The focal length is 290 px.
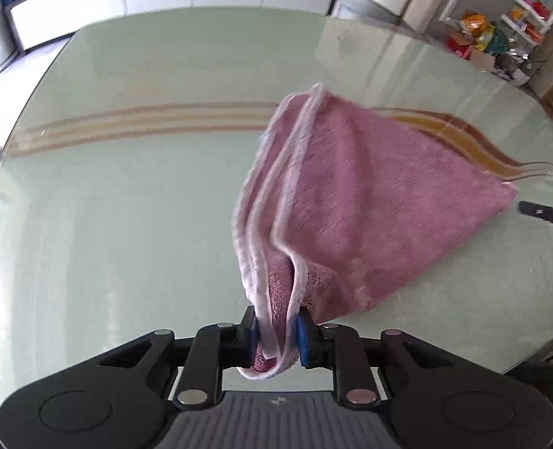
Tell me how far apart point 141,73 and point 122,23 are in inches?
9.18

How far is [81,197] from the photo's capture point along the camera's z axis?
0.251 meters

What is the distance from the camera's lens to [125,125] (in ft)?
0.978

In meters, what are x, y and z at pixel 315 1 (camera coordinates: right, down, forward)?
(0.205, -1.236, 1.233)

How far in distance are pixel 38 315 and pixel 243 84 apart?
360mm

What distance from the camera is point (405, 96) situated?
41.3 centimetres

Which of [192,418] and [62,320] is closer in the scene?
[192,418]

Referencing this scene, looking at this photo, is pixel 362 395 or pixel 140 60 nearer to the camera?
pixel 362 395

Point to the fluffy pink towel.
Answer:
[352, 210]

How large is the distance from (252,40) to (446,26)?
7.252 ft

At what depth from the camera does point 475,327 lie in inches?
10.06

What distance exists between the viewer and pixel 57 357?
0.595 feet

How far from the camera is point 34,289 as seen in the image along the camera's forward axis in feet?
0.663

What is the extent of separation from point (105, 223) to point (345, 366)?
0.254 metres

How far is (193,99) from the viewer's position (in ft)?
1.080

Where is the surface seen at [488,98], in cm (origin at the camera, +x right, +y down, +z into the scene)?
(51.0, -32.3, 51.7)

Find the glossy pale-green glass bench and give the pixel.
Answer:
(122, 218)

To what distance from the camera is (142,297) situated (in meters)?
0.222

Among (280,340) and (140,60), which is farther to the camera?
(140,60)
